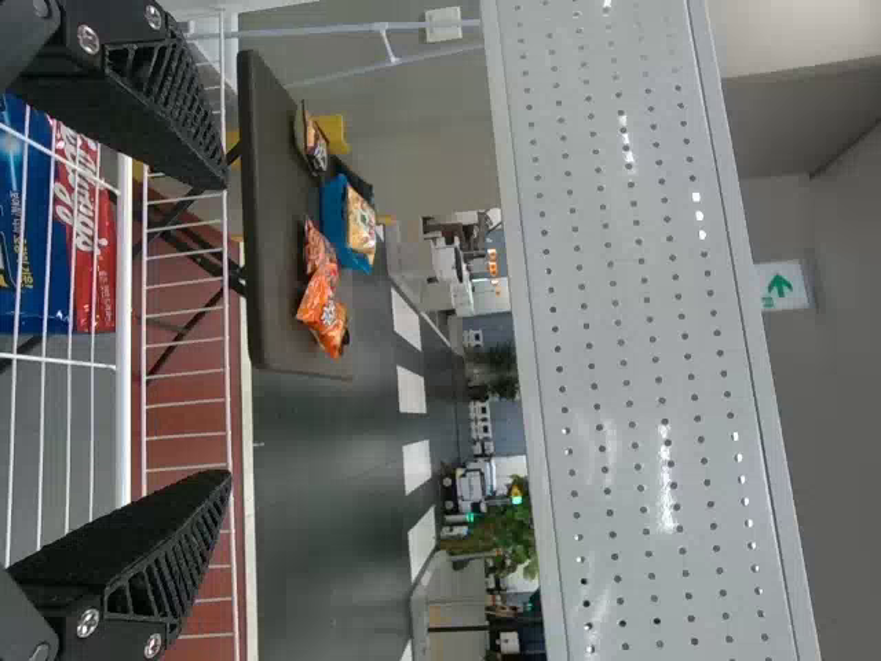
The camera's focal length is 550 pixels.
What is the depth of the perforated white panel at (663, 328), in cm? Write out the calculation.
Real span ≈ 19.1 cm
Endpoints: (517, 344), (762, 318)
Span in the image = √((762 - 517)² + (344 - 318)²) = 246 px
Depth = focal length × real span / span in the image = 550 × 19.1 / 246 = 42.7 cm
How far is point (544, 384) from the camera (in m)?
0.43
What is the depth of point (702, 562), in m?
0.40
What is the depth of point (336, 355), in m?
1.52
